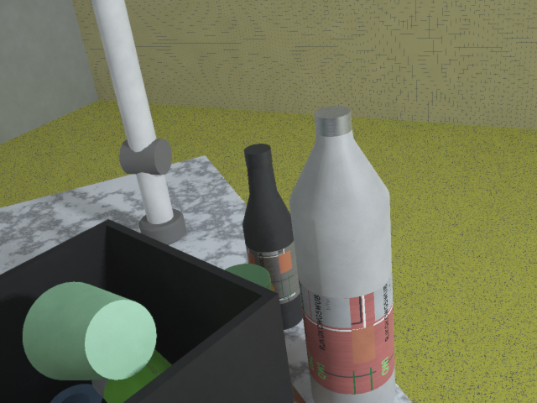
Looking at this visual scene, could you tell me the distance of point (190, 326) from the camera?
2.006 ft

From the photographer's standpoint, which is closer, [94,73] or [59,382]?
[59,382]

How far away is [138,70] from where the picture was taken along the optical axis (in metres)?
0.83

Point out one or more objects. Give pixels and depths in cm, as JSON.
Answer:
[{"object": "cup", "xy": [87, 334], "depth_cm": 43.3}]

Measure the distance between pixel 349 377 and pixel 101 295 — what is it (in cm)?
24.4

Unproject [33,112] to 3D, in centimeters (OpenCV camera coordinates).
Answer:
(-168.7, -63.7, 415.3)

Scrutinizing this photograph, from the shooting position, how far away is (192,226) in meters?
0.98

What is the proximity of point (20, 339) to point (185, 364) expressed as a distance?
262mm

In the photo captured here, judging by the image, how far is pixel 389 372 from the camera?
1.862ft

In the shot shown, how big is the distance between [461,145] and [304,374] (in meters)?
2.59

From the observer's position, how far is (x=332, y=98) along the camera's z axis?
11.780 ft

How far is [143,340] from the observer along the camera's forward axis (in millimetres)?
464

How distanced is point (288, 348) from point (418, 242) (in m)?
1.65

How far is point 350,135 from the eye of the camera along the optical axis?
473 millimetres

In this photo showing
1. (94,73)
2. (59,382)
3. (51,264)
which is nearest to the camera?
(51,264)

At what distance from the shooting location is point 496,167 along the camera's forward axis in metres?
2.73

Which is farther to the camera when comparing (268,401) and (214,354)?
(268,401)

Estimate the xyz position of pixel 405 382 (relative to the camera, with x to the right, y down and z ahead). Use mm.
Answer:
(384, 506, 1615)
